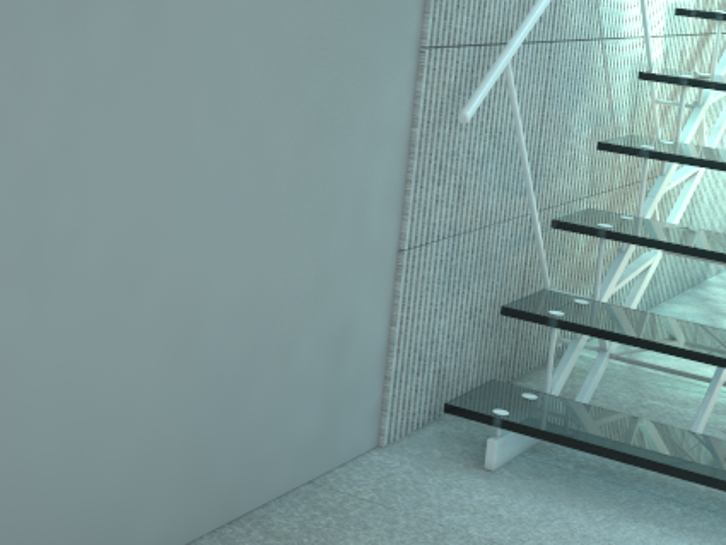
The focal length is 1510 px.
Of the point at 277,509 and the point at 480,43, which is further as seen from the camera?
the point at 480,43

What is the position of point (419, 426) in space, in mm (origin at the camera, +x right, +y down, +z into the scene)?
(115, 317, 3249)

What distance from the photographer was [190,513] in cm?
254

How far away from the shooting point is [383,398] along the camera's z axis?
10.2 feet

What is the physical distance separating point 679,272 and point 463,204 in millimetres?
1695

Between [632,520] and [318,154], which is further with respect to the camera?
[632,520]

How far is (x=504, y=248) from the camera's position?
3491 mm

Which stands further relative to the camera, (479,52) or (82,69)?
(479,52)

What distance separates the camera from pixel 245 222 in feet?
8.23

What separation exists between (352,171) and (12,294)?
36.3 inches

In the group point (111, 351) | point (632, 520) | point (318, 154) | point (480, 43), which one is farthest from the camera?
point (480, 43)

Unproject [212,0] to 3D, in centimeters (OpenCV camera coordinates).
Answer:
(-23, -42, 229)

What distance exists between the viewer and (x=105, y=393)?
226cm

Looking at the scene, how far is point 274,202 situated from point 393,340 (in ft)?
1.94

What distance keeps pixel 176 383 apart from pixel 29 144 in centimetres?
58

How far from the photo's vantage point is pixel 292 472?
283cm

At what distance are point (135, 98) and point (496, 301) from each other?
150 centimetres

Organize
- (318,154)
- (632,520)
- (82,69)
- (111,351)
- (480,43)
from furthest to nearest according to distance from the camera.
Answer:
(480,43)
(632,520)
(318,154)
(111,351)
(82,69)

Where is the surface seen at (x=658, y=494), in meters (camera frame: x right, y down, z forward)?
(0.57, 0.42, 3.04)

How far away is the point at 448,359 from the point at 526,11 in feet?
2.57

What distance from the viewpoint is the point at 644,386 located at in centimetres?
375

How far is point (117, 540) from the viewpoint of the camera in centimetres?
237

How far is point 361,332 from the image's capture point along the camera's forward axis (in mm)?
2961
